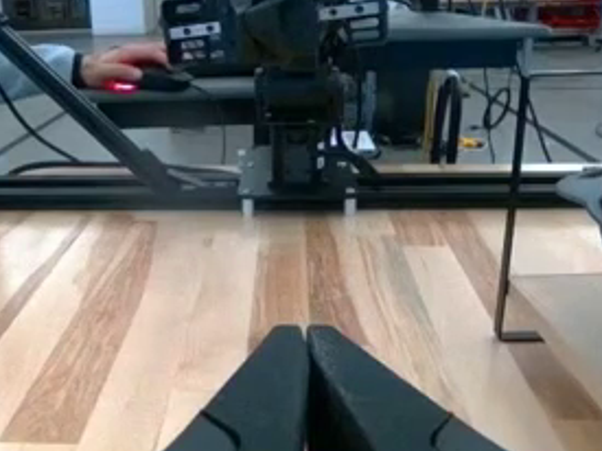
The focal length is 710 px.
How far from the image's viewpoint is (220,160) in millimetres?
952

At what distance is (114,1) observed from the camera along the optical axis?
167.82 inches

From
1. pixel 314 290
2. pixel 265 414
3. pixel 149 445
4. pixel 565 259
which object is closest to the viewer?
pixel 265 414

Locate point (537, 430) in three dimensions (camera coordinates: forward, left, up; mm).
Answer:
(402, -129, -113)

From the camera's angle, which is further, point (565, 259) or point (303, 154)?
point (303, 154)

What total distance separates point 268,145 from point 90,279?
1.028ft

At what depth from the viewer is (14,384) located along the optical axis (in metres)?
0.433

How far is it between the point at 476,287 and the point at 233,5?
289 mm

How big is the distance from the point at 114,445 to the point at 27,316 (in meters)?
0.183

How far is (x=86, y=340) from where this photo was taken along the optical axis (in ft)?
1.604

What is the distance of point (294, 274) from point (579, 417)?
0.256m

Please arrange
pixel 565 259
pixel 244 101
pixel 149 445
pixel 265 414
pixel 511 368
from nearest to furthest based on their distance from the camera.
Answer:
pixel 265 414
pixel 149 445
pixel 511 368
pixel 565 259
pixel 244 101

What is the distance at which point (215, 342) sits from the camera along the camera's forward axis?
0.489m

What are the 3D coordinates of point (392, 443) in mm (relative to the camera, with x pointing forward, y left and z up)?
(70, -9, -21)

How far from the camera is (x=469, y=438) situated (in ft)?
0.234

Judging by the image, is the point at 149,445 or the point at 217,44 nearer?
the point at 149,445

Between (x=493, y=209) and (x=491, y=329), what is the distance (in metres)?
0.268

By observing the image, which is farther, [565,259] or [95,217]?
[95,217]

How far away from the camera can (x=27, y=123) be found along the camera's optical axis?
81.1 cm

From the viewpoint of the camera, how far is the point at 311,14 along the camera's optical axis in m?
0.550

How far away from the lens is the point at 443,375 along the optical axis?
454 millimetres

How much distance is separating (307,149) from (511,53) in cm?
60.0

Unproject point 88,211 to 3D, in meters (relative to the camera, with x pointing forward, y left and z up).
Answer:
(0.757, 0.232, 0.015)
